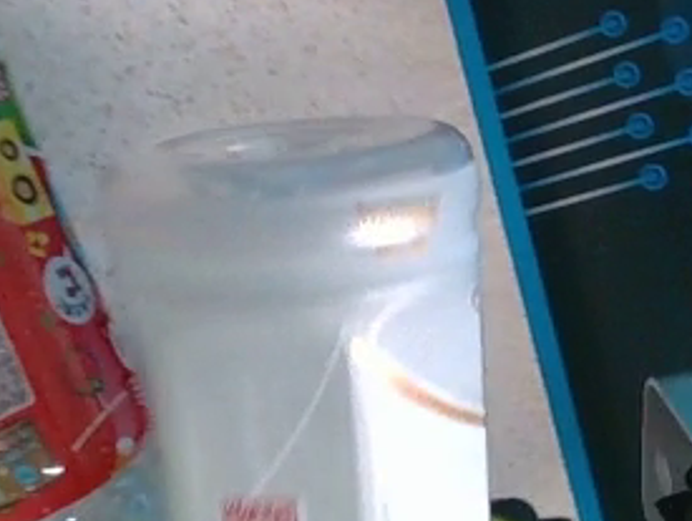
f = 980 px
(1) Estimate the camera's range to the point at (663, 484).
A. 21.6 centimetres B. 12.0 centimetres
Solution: A. 21.6 centimetres
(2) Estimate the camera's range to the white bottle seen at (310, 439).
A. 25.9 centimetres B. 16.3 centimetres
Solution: B. 16.3 centimetres
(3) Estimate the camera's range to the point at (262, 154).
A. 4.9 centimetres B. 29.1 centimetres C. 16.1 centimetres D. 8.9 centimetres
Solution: C. 16.1 centimetres
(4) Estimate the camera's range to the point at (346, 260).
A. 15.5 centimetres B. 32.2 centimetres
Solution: A. 15.5 centimetres
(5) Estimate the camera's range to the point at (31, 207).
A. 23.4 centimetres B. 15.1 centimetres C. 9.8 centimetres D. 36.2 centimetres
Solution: A. 23.4 centimetres
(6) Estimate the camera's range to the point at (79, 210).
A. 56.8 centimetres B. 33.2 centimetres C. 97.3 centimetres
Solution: B. 33.2 centimetres
